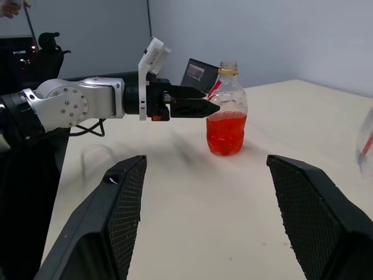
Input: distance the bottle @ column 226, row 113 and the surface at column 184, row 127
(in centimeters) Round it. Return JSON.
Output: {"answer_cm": 17}
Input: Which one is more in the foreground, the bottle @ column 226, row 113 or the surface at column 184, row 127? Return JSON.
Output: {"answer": "bottle @ column 226, row 113"}
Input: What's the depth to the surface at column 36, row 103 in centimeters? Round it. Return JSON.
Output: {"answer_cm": 28}
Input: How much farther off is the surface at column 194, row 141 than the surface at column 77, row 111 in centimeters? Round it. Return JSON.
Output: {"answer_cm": 15}
